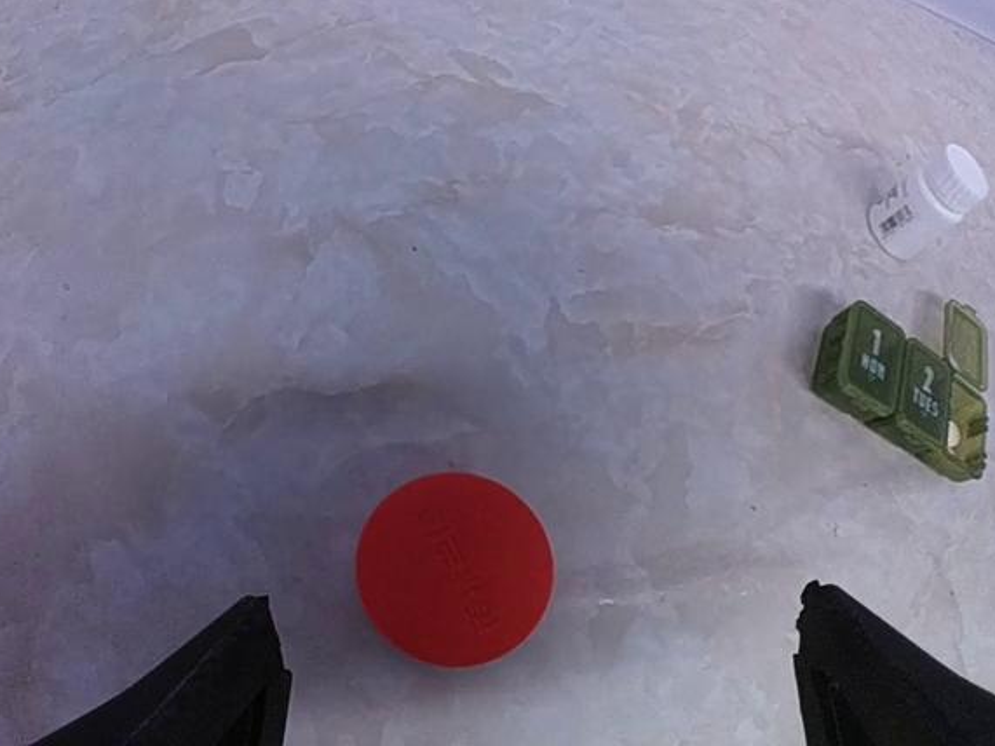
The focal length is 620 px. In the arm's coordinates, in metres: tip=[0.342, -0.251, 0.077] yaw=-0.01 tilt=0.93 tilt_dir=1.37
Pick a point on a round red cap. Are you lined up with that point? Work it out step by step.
Round red cap: at (453, 555)
Going straight down, the gripper lands at: (484, 623)
Offset right in the picture ≈ -0.007 m
Offset up in the picture ≈ 0.018 m
Picture right, in the arm's axes = (cos(yaw), sin(yaw)) = (cos(-0.01), sin(-0.01)) = (1.000, -0.010)
Picture up, in the arm's axes = (-sin(yaw), cos(yaw)) = (0.010, 1.000)
Move = offset right · picture right + offset up · picture up = -0.007 · (1.000, -0.010) + 0.018 · (0.010, 1.000) = (-0.007, 0.018) m
Goal = tip + move = (0.342, -0.251) + (-0.007, 0.018) = (0.335, -0.233) m
Distance to move = √((-0.007)² + 0.018²) = 0.019 m
Lined up (within 0.02 m)? 0.019 < 0.02, so yes
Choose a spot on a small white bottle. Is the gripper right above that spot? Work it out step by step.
Small white bottle: at (931, 201)
Going straight down, the gripper lands at: (484, 623)
Offset right in the picture ≈ 0.192 m
Offset up in the picture ≈ 0.154 m
Picture right, in the arm's axes = (cos(yaw), sin(yaw)) = (cos(-0.01), sin(-0.01)) = (1.000, -0.010)
Picture up, in the arm's axes = (-sin(yaw), cos(yaw)) = (0.010, 1.000)
Move = offset right · picture right + offset up · picture up = 0.192 · (1.000, -0.010) + 0.154 · (0.010, 1.000) = (0.194, 0.152) m
Goal = tip + move = (0.342, -0.251) + (0.194, 0.152) = (0.536, -0.099) m
Distance to move = √(0.194² + 0.152²) = 0.246 m
Lined up (within 0.02 m)? 0.246 ≥ 0.02, so no
